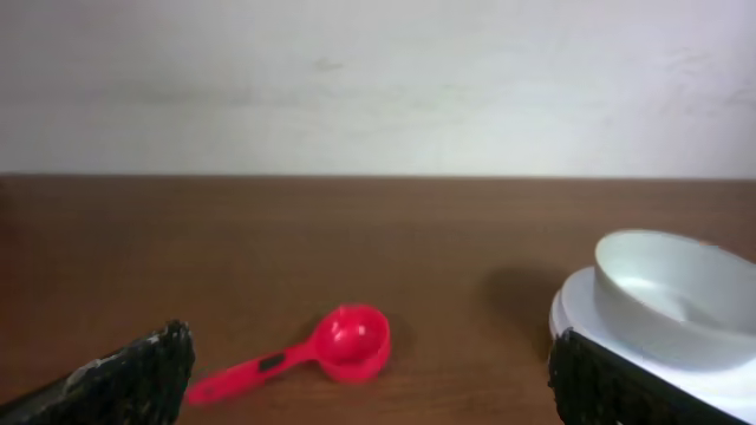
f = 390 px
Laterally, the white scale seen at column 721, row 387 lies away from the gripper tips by 22.5 centimetres right.
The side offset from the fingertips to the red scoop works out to 2.5 centimetres left.
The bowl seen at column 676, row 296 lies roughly 33.5 centimetres from the fingertips.
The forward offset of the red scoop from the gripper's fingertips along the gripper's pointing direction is 16.7 centimetres.
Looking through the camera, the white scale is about 24.9 centimetres away.
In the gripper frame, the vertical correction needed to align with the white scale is 14.0 centimetres down.
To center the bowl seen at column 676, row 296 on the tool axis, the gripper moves 24.9 centimetres right and 13.0 centimetres down.
